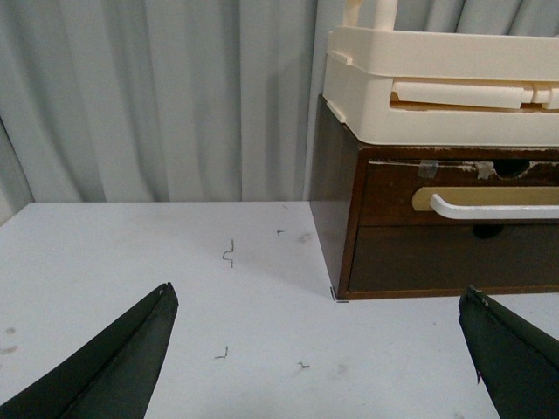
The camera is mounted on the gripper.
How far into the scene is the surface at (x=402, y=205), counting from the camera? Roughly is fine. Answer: 39 centimeters
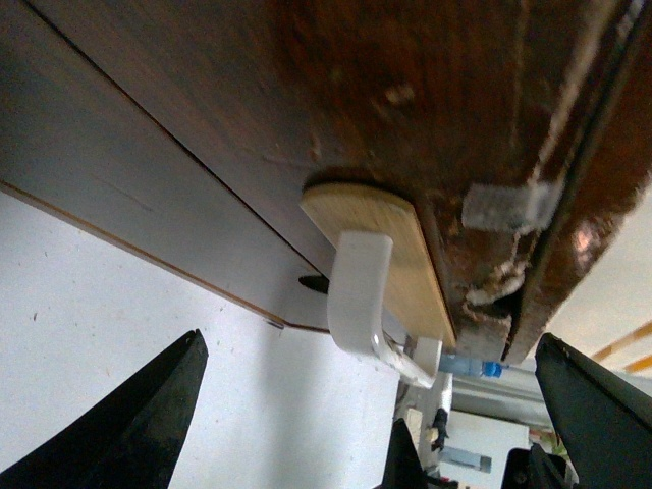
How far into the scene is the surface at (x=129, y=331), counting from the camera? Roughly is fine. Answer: 23 centimeters
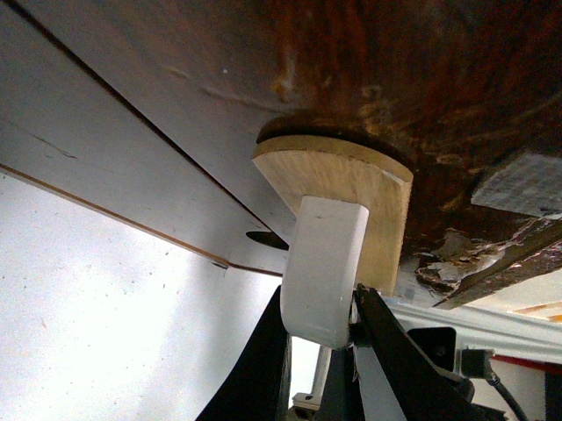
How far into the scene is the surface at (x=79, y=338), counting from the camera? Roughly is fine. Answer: 20 centimeters
